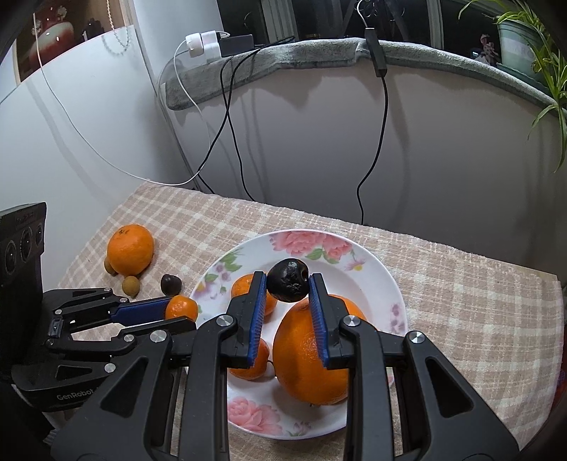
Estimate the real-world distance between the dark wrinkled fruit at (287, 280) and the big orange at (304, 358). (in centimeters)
From the dark wrinkled fruit at (287, 280) to the big orange at (304, 358) it is 5 centimeters.
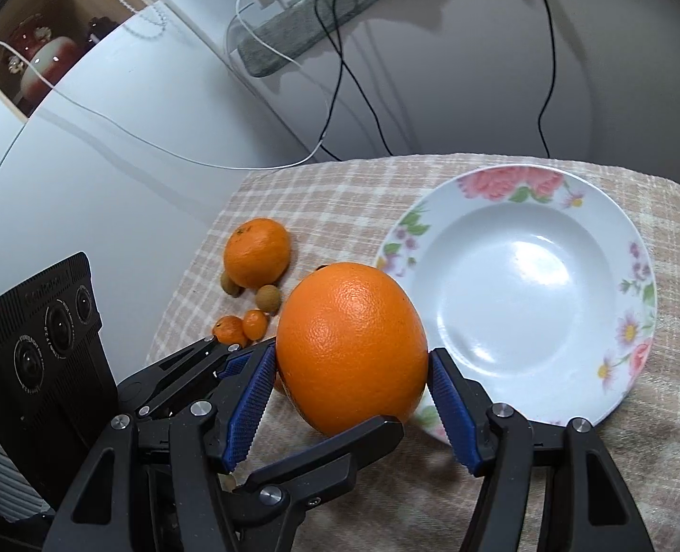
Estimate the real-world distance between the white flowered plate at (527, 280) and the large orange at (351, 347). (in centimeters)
From the white flowered plate at (527, 280) to the large orange at (351, 347) it is 13 centimeters.
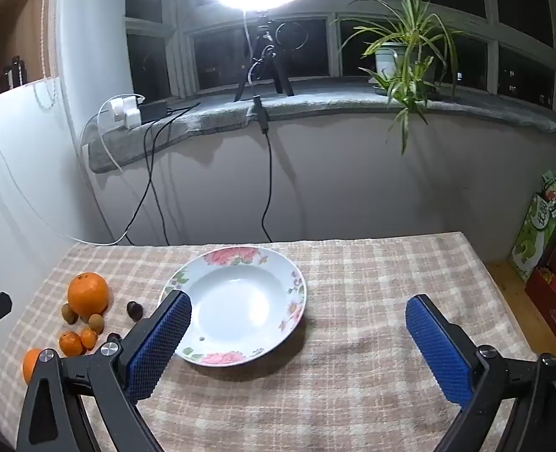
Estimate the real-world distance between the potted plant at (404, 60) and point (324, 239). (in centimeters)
From the potted plant at (404, 60) to point (324, 239) it is 41 centimeters.
